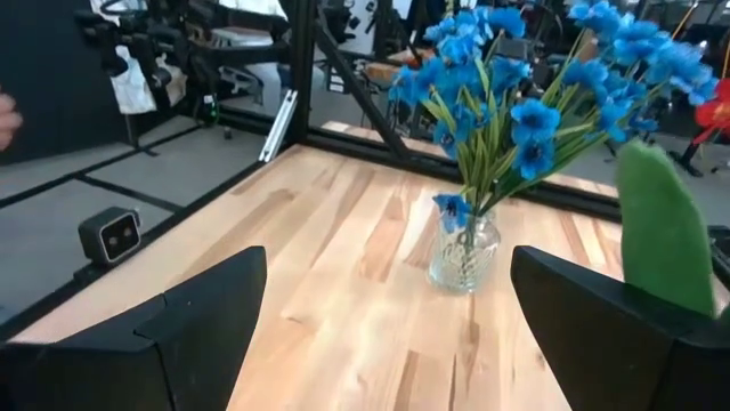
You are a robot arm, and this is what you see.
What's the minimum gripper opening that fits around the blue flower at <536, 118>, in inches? 1.2 inches
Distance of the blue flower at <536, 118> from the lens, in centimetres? 27.3 centimetres
